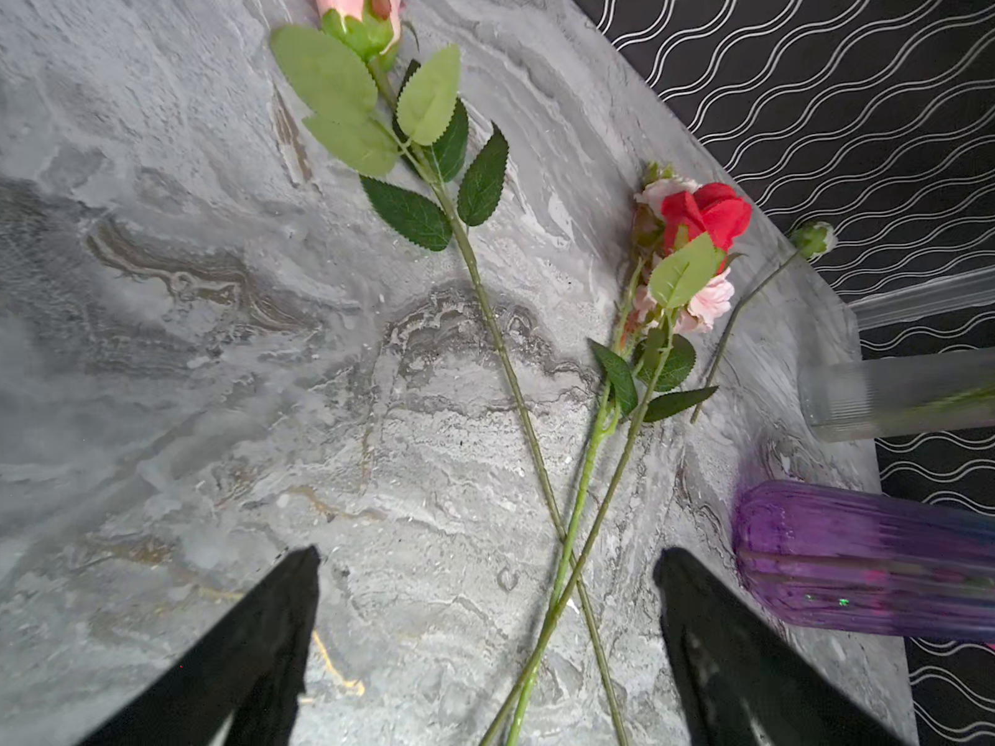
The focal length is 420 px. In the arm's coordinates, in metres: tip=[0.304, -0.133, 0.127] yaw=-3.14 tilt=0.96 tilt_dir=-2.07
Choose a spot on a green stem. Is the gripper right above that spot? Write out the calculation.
Green stem: at (714, 361)
Spot straight below the gripper: (338, 549)
Offset right in the image ≈ 0.330 m
Offset up in the image ≈ 0.135 m
Image right, in the arm's axes = (cos(yaw), sin(yaw)) = (cos(-3.14), sin(-3.14)) = (-1.000, -0.002)
Image up, in the arm's axes = (-sin(yaw), cos(yaw)) = (0.002, -1.000)
Move = offset right · image right + offset up · image up = 0.330 · (-1.000, -0.002) + 0.135 · (0.002, -1.000) = (-0.330, -0.136) m
Goal = tip + move = (0.304, -0.133) + (-0.330, -0.136) = (-0.026, -0.269) m
Distance to move = √((-0.330)² + (-0.136)²) = 0.357 m
Lined up (within 0.02 m)? 0.357 ≥ 0.02, so no
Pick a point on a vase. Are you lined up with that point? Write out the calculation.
Vase: at (847, 561)
Spot straight below the gripper: (338, 549)
Offset right in the image ≈ 0.343 m
Offset up in the image ≈ -0.022 m
Image right, in the arm's axes = (cos(yaw), sin(yaw)) = (cos(-3.14), sin(-3.14)) = (-1.000, -0.002)
Image up, in the arm's axes = (-sin(yaw), cos(yaw)) = (0.002, -1.000)
Move = offset right · image right + offset up · image up = 0.343 · (-1.000, -0.002) + (-0.022) · (0.002, -1.000) = (-0.343, 0.021) m
Goal = tip + move = (0.304, -0.133) + (-0.343, 0.021) = (-0.039, -0.112) m
Distance to move = √((-0.343)² + 0.021²) = 0.344 m
Lined up (within 0.02 m)? 0.344 ≥ 0.02, so no
